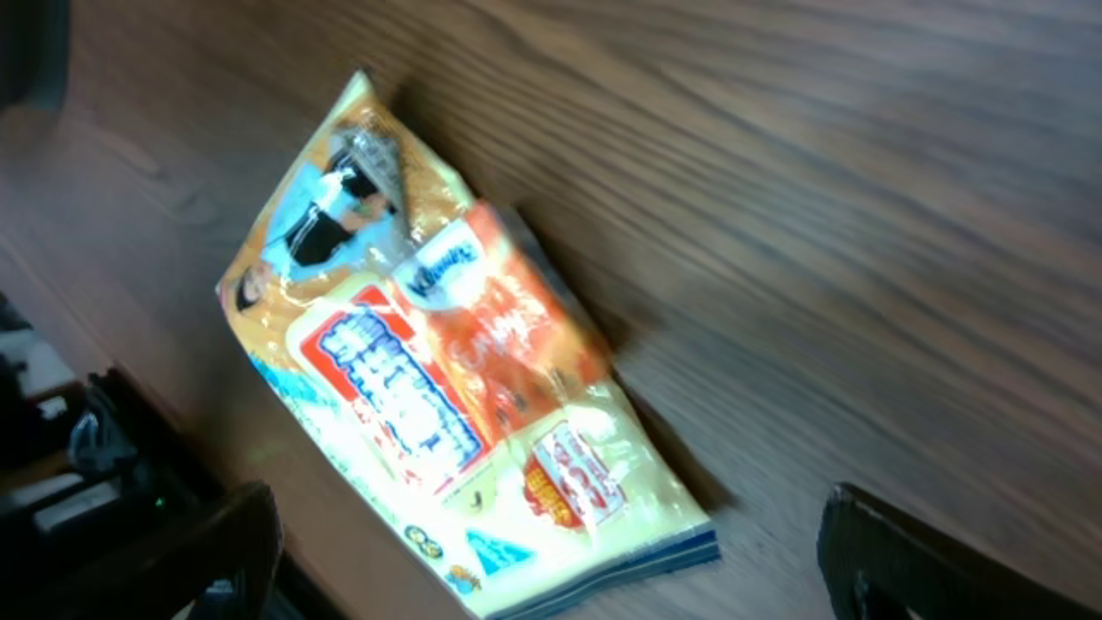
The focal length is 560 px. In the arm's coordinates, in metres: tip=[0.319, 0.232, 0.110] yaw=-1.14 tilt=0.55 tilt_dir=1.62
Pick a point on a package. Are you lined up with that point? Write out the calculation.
Package: at (426, 355)
Spot straight below the gripper: (716, 342)
Gap right in the image: about -0.097 m
Gap up in the image: about -0.010 m
Image right, in the arm's axes = (cos(yaw), sin(yaw)) = (cos(-1.14), sin(-1.14)) = (0.418, -0.909)
Image up, in the arm's axes = (-sin(yaw), cos(yaw)) = (0.909, 0.418)
Move = gap right * image right + gap up * image up = -0.097 * (0.418, -0.909) + (-0.010) * (0.909, 0.418) = (-0.050, 0.084) m
Goal = tip + move = (0.319, 0.232) + (-0.050, 0.084) = (0.269, 0.316) m
Length of the move = sqrt((-0.050)^2 + 0.084^2) = 0.098 m
Lined up (within 0.02 m)? 0.098 >= 0.02, so no
